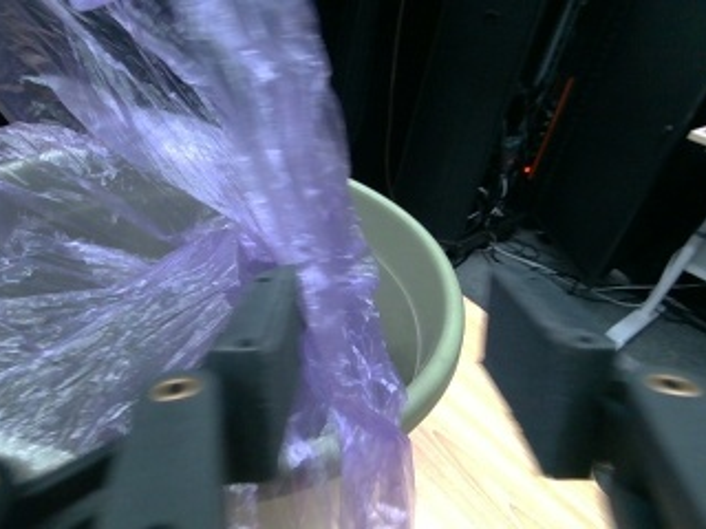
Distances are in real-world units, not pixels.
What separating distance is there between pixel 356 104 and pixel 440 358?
1.450m

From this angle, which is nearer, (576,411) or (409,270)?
(576,411)

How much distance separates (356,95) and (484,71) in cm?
39.9

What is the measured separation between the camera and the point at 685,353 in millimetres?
1696

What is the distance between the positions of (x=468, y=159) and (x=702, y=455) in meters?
1.638

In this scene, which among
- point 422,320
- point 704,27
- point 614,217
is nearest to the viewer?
point 422,320

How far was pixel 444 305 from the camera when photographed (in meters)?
0.202

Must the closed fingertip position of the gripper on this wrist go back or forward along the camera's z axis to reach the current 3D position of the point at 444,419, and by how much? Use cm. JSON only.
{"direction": "forward", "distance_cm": 29.2}

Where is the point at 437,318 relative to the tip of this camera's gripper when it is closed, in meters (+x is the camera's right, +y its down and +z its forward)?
(0.028, 0.016, 0.092)

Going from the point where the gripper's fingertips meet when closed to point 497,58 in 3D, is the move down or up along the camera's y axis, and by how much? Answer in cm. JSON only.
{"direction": "up", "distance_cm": 62.7}

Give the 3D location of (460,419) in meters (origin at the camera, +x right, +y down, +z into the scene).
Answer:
(0.091, 0.132, 0.408)

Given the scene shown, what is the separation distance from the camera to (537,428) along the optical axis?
82mm

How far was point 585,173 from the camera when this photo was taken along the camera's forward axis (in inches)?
70.07

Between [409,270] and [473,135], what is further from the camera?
[473,135]

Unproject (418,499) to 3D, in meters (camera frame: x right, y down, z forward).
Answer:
(0.046, 0.167, 0.340)

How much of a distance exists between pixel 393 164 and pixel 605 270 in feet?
2.760

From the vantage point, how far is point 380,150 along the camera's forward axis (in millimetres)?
1673

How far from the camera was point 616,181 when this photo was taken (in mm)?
1612

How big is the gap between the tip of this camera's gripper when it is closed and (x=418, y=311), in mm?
122

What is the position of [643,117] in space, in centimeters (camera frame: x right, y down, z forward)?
(91.3, -46.2, 150.2)

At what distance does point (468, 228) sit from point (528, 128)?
495 mm

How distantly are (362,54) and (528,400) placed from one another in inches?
59.12

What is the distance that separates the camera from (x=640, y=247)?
1802 mm

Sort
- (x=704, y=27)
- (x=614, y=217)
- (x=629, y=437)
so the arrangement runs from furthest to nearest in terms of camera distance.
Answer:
(x=614, y=217), (x=704, y=27), (x=629, y=437)

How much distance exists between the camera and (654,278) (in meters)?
1.848

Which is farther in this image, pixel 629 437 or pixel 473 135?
pixel 473 135

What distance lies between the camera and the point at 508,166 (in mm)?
1924
